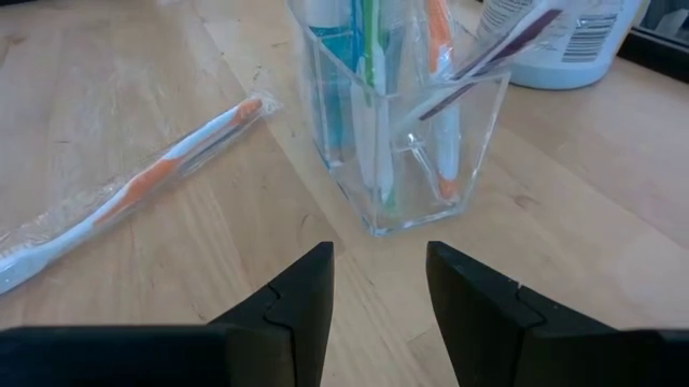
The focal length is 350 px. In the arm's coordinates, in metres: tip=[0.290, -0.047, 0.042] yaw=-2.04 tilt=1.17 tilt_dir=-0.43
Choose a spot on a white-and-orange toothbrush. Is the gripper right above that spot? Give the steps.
White-and-orange toothbrush: at (25, 259)
Where the gripper would land: (380, 327)
Error right in the image ≈ -0.163 m
Error up in the image ≈ 0.029 m
Image right, in the arm's axes = (cos(yaw), sin(yaw)) = (cos(-2.04), sin(-2.04)) = (-0.452, -0.892)
Image up, in the arm's axes = (-sin(yaw), cos(yaw)) = (0.892, -0.452)
Move = error right * image right + error up * image up = -0.163 * (-0.452, -0.892) + 0.029 * (0.892, -0.452) = (0.100, 0.132) m
Target = tip + move = (0.290, -0.047) + (0.100, 0.132) = (0.390, 0.085) m
Distance to move = sqrt(0.100^2 + 0.132^2) = 0.166 m
Lined up (within 0.02 m)? 0.166 >= 0.02, so no
